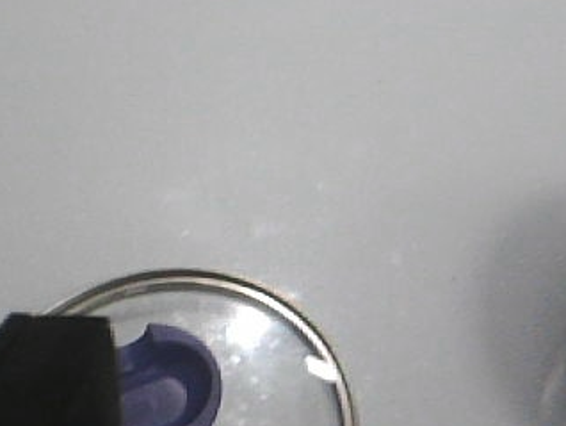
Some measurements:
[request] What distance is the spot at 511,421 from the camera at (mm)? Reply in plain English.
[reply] The spot at 511,421 sits 390 millimetres from the camera.
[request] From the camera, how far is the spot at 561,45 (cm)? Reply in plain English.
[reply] The spot at 561,45 sits 53.3 centimetres from the camera.
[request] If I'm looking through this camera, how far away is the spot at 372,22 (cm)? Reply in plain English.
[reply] From where the picture was taken, the spot at 372,22 is about 54.8 centimetres away.
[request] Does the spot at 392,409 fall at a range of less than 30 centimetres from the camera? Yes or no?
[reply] No.
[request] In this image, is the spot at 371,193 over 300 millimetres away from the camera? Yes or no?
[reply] Yes.
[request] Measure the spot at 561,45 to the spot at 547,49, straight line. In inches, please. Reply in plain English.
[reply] The spot at 561,45 and the spot at 547,49 are 0.4 inches apart.
